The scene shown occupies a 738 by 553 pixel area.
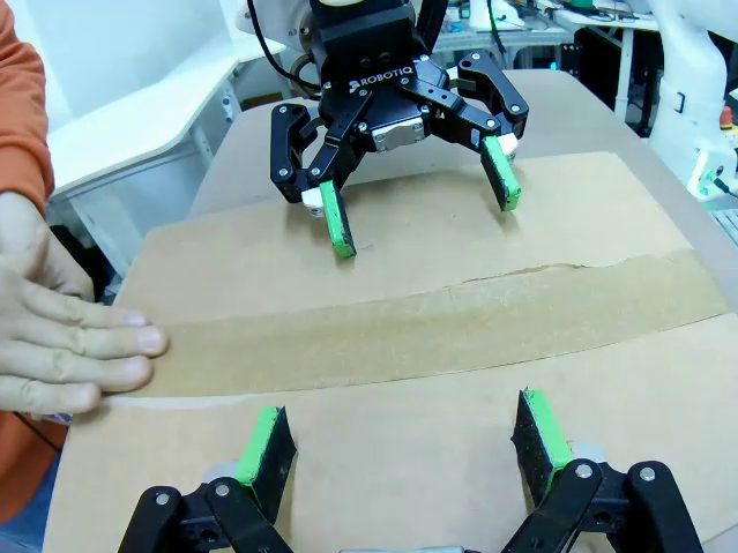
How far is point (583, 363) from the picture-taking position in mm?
158

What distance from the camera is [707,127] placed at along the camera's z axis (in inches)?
18.15

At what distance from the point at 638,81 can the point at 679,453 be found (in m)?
2.118

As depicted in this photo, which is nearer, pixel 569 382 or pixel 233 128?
pixel 569 382

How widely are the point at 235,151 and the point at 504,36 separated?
1.214 metres

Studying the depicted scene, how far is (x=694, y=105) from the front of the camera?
452mm

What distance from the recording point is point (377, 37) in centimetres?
20.6

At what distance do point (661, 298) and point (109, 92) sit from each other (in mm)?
1930

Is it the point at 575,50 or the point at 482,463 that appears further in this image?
the point at 575,50

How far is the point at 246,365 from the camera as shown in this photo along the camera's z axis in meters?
0.188

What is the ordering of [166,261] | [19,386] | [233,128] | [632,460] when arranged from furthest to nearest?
1. [233,128]
2. [166,261]
3. [19,386]
4. [632,460]

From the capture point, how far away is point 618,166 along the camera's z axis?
0.820 ft

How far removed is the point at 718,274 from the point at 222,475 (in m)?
0.406

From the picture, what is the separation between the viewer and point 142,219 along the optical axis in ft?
5.132

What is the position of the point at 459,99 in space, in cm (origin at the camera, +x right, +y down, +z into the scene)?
(5.1, -10.1, 22.2)

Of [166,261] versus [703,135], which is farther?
[703,135]

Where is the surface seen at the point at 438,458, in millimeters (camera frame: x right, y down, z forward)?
(25, 67, 143)

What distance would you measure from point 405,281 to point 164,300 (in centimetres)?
14.2

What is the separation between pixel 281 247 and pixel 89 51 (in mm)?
1723

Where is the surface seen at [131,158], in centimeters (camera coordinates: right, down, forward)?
(-43.9, -21.9, 67.1)

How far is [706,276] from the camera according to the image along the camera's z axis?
0.172m

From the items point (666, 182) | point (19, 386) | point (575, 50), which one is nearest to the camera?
point (19, 386)

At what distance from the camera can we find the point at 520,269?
20.2cm
